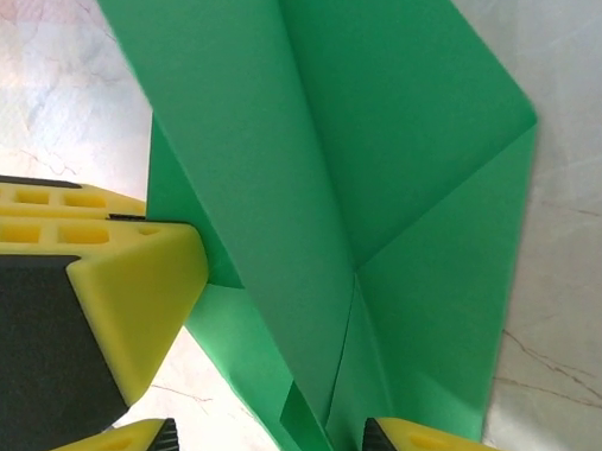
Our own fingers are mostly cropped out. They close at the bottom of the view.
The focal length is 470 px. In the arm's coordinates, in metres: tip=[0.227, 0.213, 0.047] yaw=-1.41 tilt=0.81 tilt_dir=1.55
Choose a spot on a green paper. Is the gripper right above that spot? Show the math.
Green paper: pixel (343, 137)
Where the gripper would land: (359, 383)
Offset right in the image ~ -0.009 m
Offset up in the image ~ 0.056 m
Image right, in the arm's axes = (cos(yaw), sin(yaw)) = (cos(-1.41), sin(-1.41)) = (0.160, -0.987)
Image up, in the arm's axes = (-sin(yaw), cos(yaw)) = (0.987, 0.160)
Move = offset right * image right + offset up * image up = -0.009 * (0.160, -0.987) + 0.056 * (0.987, 0.160) = (0.054, 0.018) m
New position = tip + move = (0.227, 0.213) + (0.054, 0.018) = (0.281, 0.231) m
Distance to move = sqrt(0.054**2 + 0.018**2) = 0.057 m
Lined up (within 0.02 m)? 0.057 >= 0.02, so no
